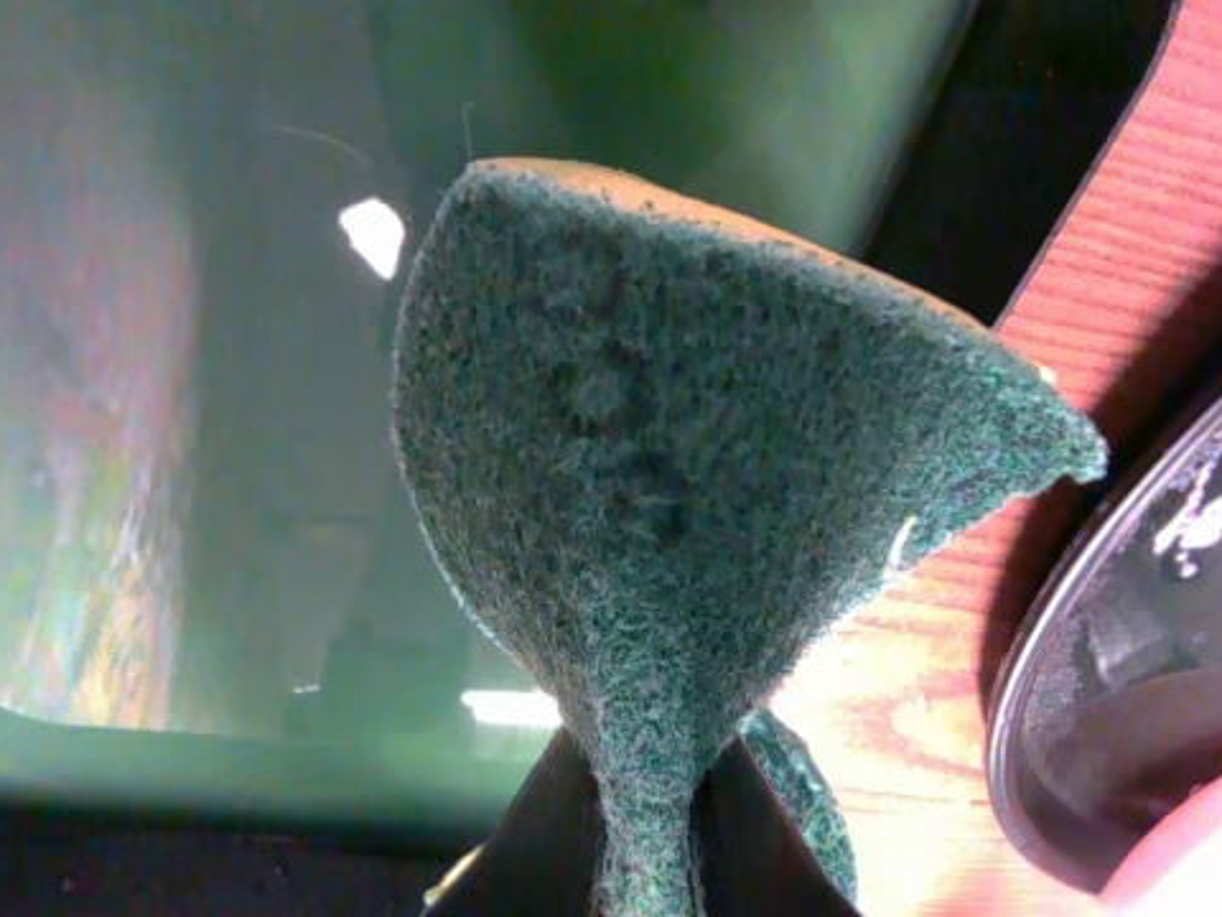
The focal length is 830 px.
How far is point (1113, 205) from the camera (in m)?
0.148
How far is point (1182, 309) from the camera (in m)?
0.164
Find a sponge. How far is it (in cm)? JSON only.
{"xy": [693, 403], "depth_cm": 7.4}
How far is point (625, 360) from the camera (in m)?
0.074
